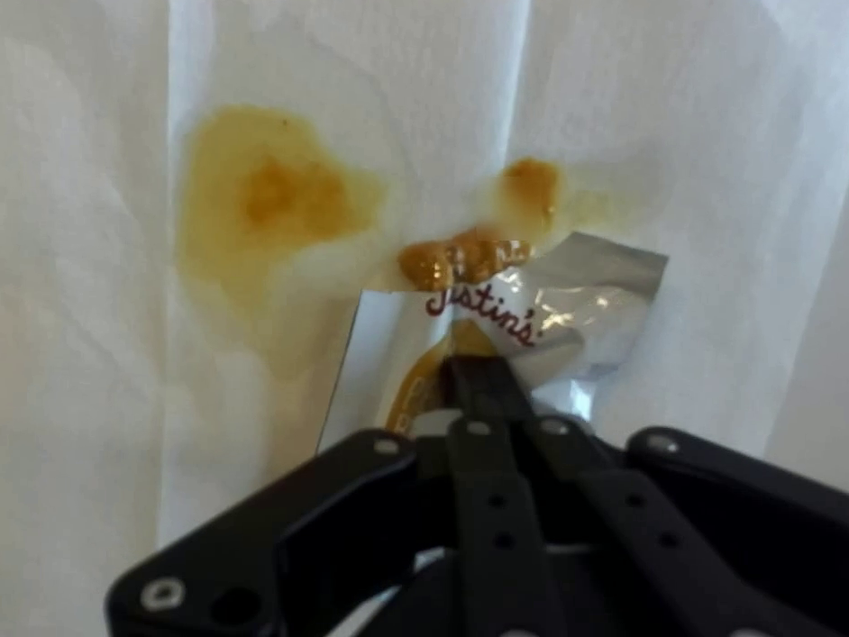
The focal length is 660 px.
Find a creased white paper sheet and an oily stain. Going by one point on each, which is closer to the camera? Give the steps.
Creased white paper sheet: at (92, 417), depth: about 18.8 cm
Oily stain: at (276, 201), depth: about 16.7 cm
Depths: 16.7 < 18.8
Closer to the camera: oily stain
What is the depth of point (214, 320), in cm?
17.8
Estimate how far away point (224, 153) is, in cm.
16.4
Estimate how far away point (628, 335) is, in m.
0.17
